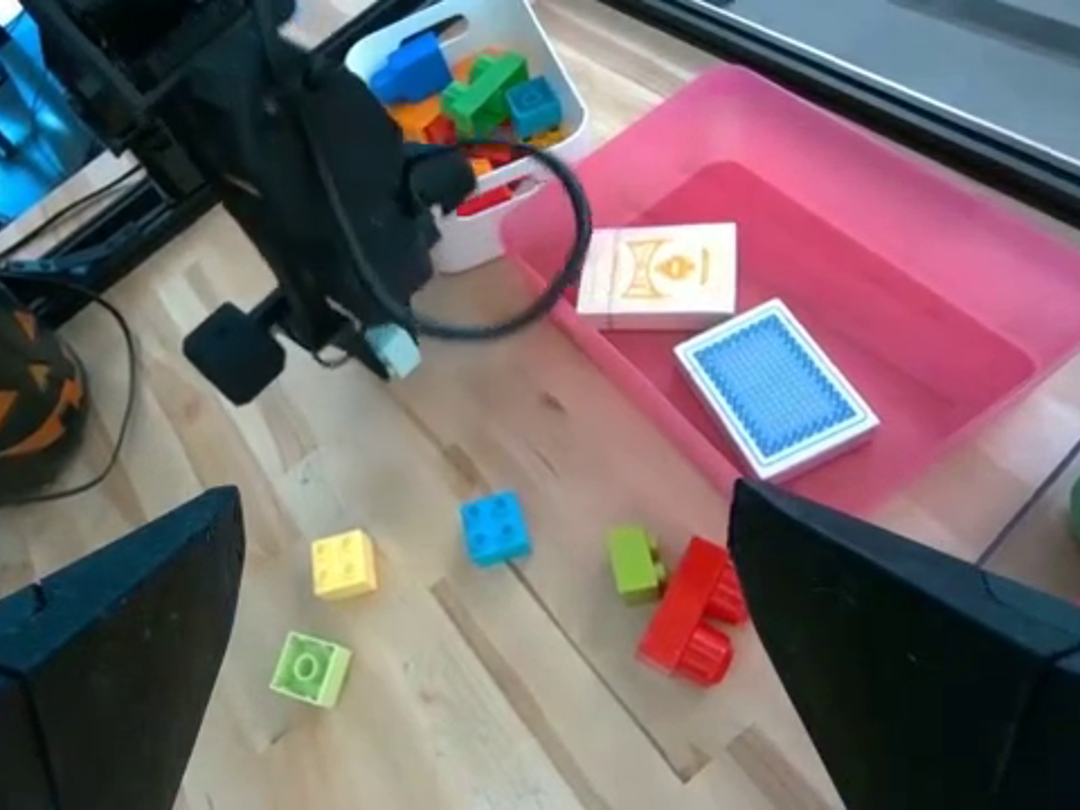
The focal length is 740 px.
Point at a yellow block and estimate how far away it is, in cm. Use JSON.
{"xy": [345, 574], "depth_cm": 42.1}
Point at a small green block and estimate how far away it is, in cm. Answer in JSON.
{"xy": [311, 671], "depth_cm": 40.0}
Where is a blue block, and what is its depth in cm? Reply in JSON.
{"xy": [496, 532], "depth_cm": 40.4}
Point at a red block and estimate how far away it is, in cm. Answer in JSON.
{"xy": [687, 649], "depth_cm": 33.7}
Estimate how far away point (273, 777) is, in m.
0.398
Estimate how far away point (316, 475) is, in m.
0.482
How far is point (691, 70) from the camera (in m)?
0.548
